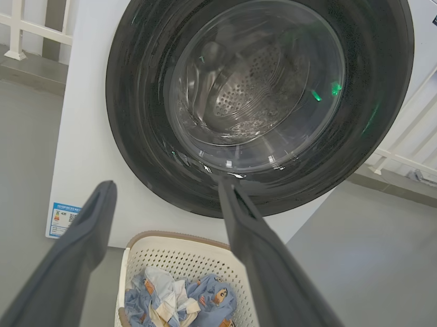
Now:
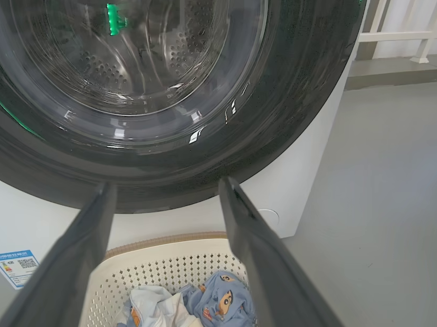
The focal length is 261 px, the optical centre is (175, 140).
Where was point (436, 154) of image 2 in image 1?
[367, 246]
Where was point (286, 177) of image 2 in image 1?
[282, 222]
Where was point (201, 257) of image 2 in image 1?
[200, 258]
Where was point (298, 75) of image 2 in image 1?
[330, 164]
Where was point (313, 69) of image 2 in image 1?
[339, 164]
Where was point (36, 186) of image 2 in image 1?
[141, 167]
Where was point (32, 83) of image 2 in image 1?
[172, 99]
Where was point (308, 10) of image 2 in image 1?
[352, 132]
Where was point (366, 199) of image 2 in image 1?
[314, 260]
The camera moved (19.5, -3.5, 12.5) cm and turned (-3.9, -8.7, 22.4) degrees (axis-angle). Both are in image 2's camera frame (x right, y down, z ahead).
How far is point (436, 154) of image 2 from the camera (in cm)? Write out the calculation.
Same point in image 1: (367, 246)
Lens distortion: too large to triangulate
Depth: about 78.8 cm
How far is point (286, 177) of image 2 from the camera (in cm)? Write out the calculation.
Same point in image 1: (282, 222)
Lens distortion: small
With the camera's turn undone = (282, 222) rotated by (3.9, 8.7, -22.4) degrees = (351, 152)
Shift in x = 351 - 286 = 65 px
Pixels from centre = 351 - 175 = 176 px
Depth = (focal length * move right - pixels from centre * move ahead) / shift = (261 * 19.5 - 176 * 12.5) / 65 = (5089.5 - 2200) / 65 = 2889.5 / 65 = 44.5 cm
